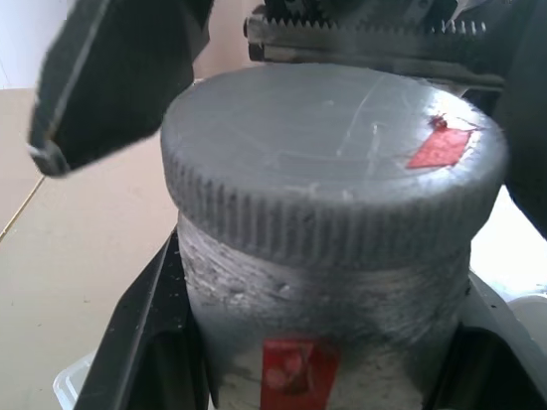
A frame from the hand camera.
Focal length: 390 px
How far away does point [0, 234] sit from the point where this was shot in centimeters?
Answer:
33.5
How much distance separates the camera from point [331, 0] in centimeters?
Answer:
8.8
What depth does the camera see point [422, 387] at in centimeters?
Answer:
6.5
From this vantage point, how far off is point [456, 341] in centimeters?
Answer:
6.4
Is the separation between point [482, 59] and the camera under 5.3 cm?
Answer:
no
